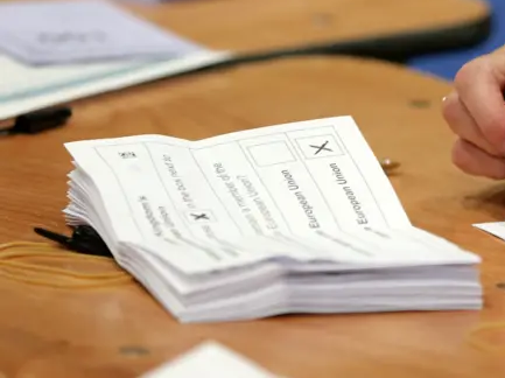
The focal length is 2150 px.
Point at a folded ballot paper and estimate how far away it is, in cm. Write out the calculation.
Location: (264, 225)
Opposite edges: (71, 187), (477, 264)
Size in pixels = √((477 - 71)² + (264 - 187)²) = 413 px
True size ≈ 19.7 cm
Distance = focal length × true size / size in pixels = 2150 × 19.7 / 413 = 102.6 cm
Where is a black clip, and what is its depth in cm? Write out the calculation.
Location: (79, 240)
Opposite edges: (34, 229), (113, 256)
Size in pixels = √((113 - 34)² + (256 - 229)²) = 83 px
True size ≈ 4.1 cm
Distance = focal length × true size / size in pixels = 2150 × 4.1 / 83 = 106.2 cm
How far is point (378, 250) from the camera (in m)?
0.994
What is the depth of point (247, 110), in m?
1.302
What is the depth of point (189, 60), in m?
1.409
